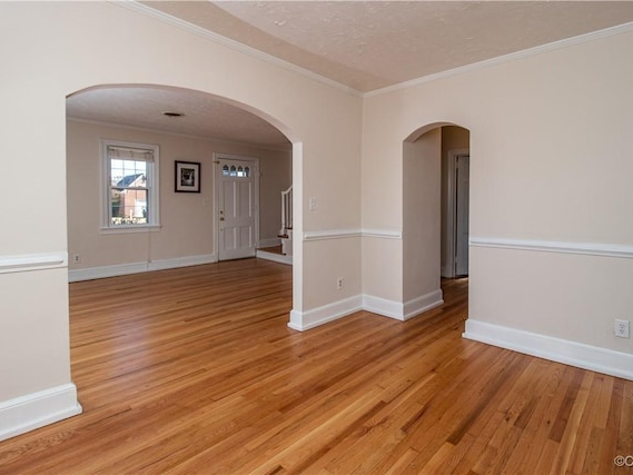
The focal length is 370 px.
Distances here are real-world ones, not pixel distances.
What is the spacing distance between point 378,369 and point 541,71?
264cm

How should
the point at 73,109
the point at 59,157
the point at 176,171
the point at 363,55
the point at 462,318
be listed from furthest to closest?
1. the point at 176,171
2. the point at 73,109
3. the point at 462,318
4. the point at 363,55
5. the point at 59,157

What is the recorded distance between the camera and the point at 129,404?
89.3 inches

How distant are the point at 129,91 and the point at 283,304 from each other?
300cm

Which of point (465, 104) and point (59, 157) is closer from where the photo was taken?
point (59, 157)

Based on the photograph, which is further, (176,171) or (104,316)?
(176,171)

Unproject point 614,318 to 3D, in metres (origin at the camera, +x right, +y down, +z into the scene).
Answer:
(2.15, 0.59, 2.60)

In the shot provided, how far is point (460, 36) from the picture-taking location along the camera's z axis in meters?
2.67

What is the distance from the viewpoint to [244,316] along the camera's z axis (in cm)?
397

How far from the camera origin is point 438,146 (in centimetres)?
430

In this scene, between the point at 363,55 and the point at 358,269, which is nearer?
the point at 363,55

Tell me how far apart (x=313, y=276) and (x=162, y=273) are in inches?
149

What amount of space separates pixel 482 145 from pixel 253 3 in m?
2.17

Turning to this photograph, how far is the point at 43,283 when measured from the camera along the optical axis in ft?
6.74

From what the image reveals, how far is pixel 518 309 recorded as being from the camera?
3.06 m

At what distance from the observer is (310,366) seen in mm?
2763

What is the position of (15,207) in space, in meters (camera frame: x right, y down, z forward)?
(-1.54, -0.15, 1.94)

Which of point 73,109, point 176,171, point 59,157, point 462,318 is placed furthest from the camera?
point 176,171

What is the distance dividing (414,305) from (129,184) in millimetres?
5090

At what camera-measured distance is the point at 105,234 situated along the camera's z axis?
6067 mm

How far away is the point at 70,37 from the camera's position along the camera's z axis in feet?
6.79

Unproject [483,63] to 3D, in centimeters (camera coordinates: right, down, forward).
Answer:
(144, -150, 314)

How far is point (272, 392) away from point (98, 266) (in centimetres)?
484
